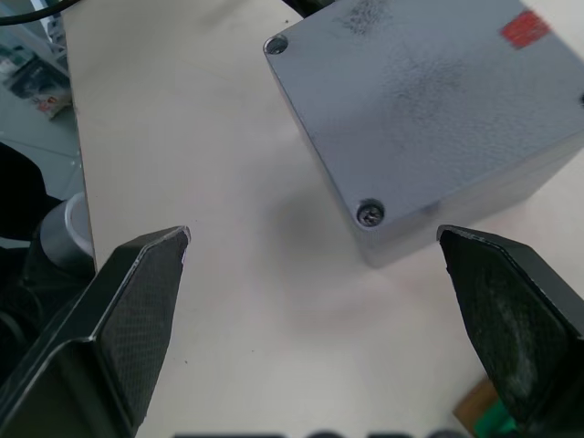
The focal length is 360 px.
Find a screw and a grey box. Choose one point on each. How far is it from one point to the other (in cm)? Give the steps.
Screw: at (370, 214), depth ≈ 10.1 cm
Grey box: at (436, 109), depth ≈ 10.4 cm
Gap across the image ≈ 3.7 cm
Depth gap = 10.4 - 10.1 = 0.3 cm
Total distance = √(gap across the image² + depth gap²) = √(3.7² + 0.3²) = 3.7 cm
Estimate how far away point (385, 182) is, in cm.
10.2
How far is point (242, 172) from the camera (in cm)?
18.5
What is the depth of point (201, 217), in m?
0.184
